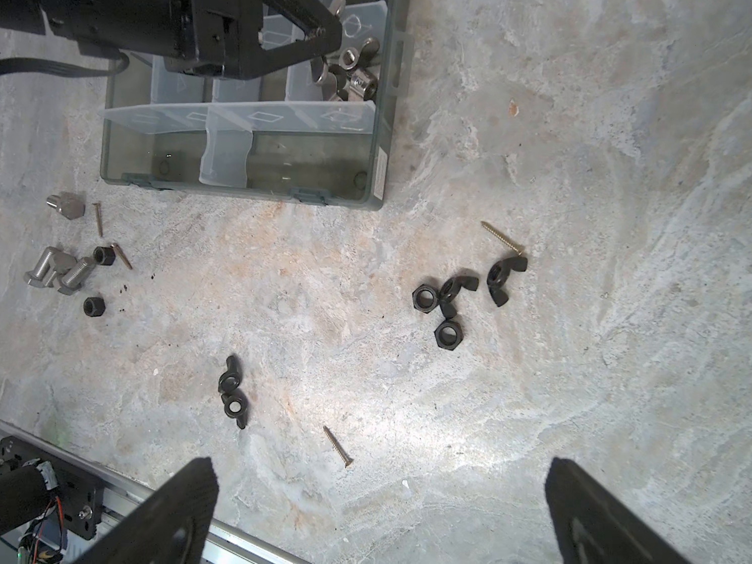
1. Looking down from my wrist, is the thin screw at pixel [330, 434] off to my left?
Yes
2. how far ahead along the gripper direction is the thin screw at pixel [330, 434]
6.6 in
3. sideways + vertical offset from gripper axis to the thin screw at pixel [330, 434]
1.7 in left, then 6.9 in down
